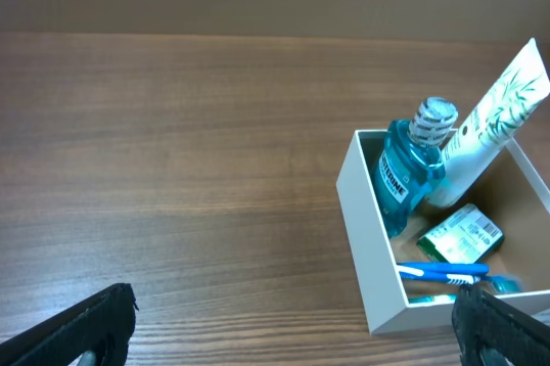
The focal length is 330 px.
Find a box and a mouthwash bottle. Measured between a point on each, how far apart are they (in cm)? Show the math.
Box: at (544, 255), depth: about 33.4 cm
Mouthwash bottle: at (408, 173), depth: about 30.5 cm
Offset across the image: about 17.0 cm
Depth offset = 33.4 - 30.5 = 2.9 cm
Total distance = sqrt(offset across the image^2 + depth offset^2) = sqrt(17.0^2 + 2.9^2) = 17.2 cm
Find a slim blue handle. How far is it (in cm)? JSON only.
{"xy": [473, 269], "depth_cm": 33.7}
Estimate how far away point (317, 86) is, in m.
0.548
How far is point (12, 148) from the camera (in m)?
0.419
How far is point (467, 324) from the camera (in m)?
0.088
